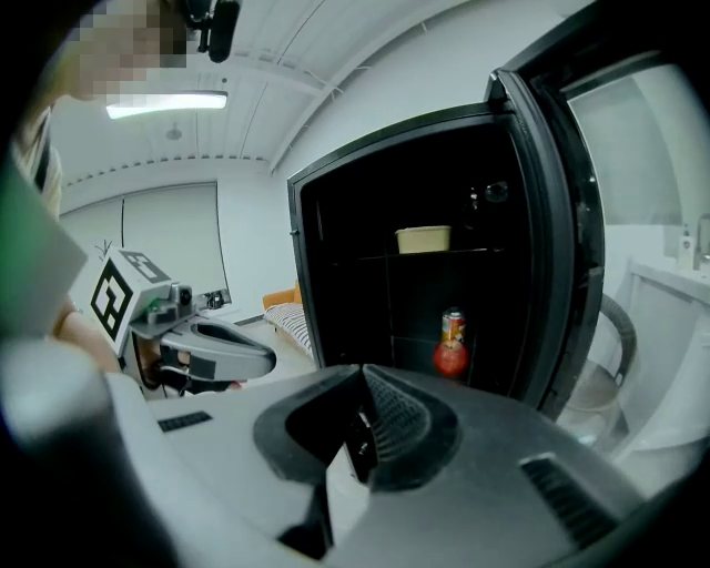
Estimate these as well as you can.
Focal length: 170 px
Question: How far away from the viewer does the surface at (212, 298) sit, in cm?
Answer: About 223.9 centimeters from the camera.

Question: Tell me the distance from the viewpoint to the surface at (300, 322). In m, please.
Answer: Approximately 1.356 meters.

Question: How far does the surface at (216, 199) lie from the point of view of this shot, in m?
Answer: It's roughly 2.129 meters from the lens.

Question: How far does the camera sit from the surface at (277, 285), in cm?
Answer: Somewhere near 278.0 centimeters.

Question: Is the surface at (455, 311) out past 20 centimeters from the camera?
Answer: Yes

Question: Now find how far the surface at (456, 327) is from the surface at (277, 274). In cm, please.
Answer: That's roughly 294.2 centimeters.

